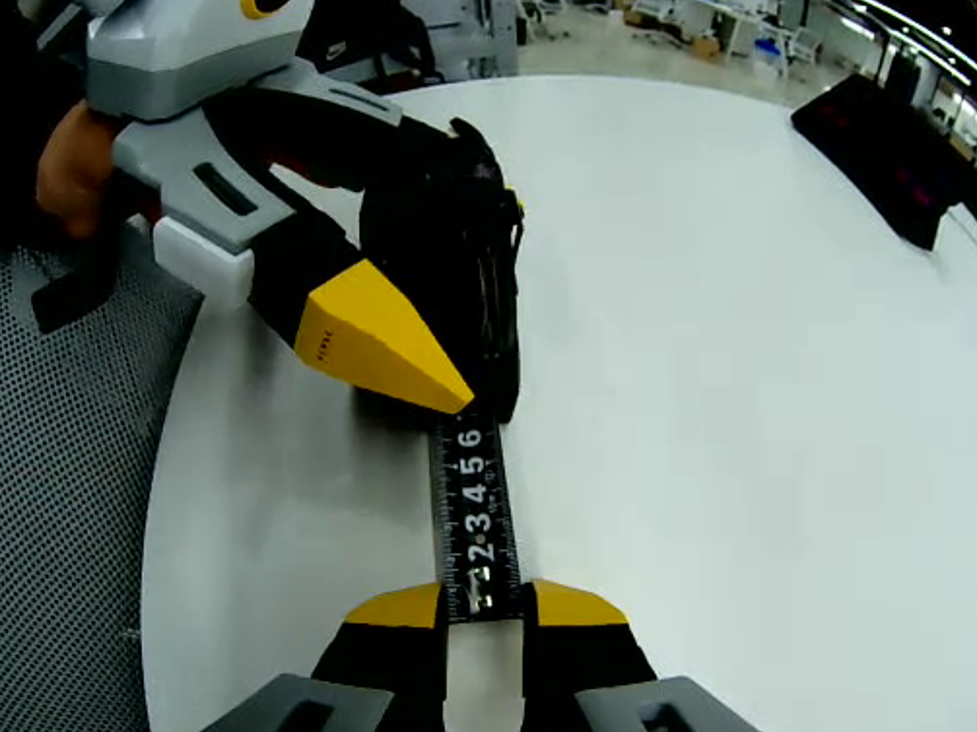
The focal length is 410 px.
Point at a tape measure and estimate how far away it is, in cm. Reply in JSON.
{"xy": [478, 565], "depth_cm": 10.7}
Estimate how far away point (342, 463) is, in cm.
15.6
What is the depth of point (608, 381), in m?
0.168
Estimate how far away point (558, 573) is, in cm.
13.0
